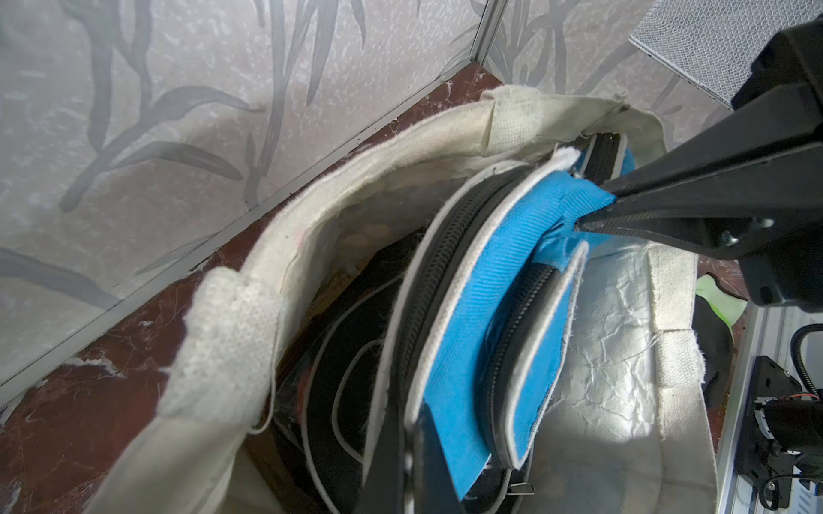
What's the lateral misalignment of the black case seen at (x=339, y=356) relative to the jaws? Left 0.057 meters.
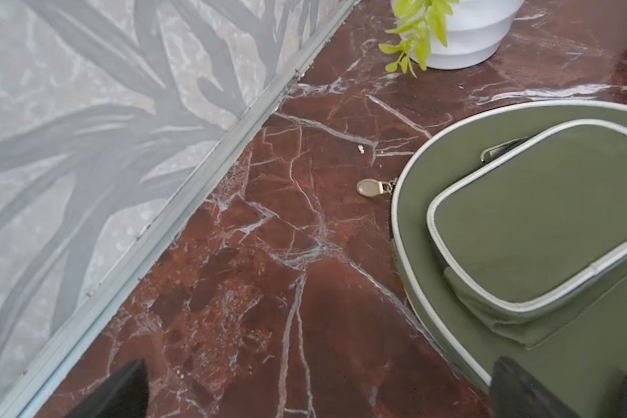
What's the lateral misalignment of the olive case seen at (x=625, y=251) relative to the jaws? Right 0.157 meters.
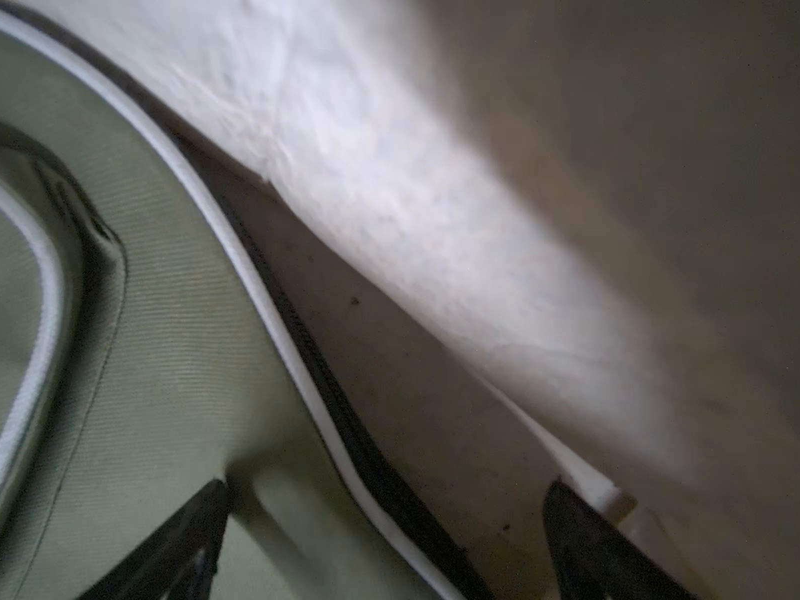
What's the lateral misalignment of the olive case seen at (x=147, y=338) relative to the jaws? Left 0.069 meters.
